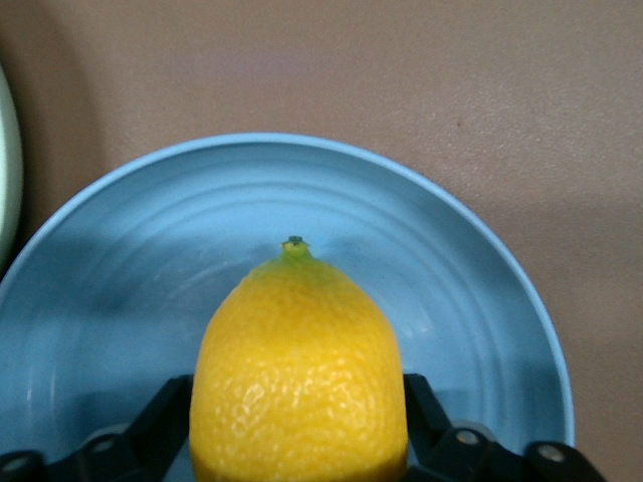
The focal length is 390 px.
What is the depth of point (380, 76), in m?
0.141
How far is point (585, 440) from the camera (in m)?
0.150
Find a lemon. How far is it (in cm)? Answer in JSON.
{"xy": [297, 394], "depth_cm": 9.2}
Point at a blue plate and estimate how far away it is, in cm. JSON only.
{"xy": [113, 293], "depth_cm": 13.7}
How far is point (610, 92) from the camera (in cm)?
13.9
